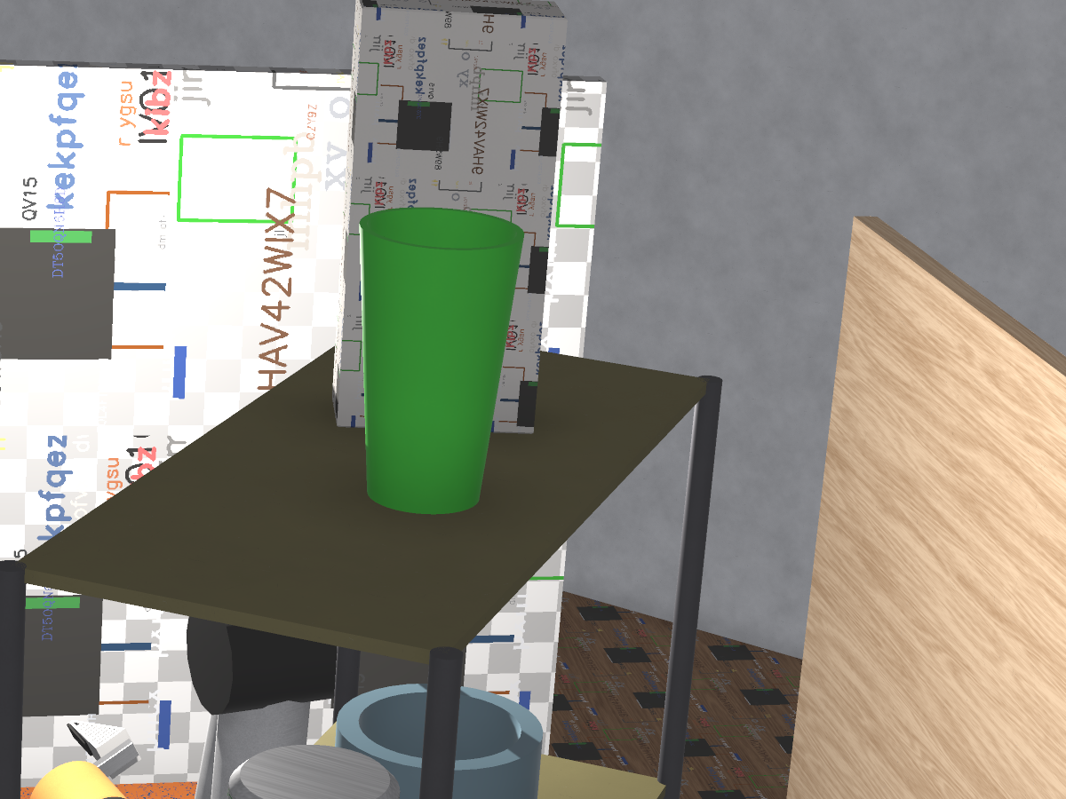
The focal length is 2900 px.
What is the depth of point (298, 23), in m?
4.89
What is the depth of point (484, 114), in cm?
121.7
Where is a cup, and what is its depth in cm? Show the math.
Location: (433, 351)
Edges: (441, 208), (441, 513)
Size in pixels = 513 - 208 = 305 px
Actual size ≈ 12.4 cm
Distance = focal length * actual size / size in pixels = 2900 * 12.4 / 305 = 117.9 cm
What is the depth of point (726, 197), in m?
4.55
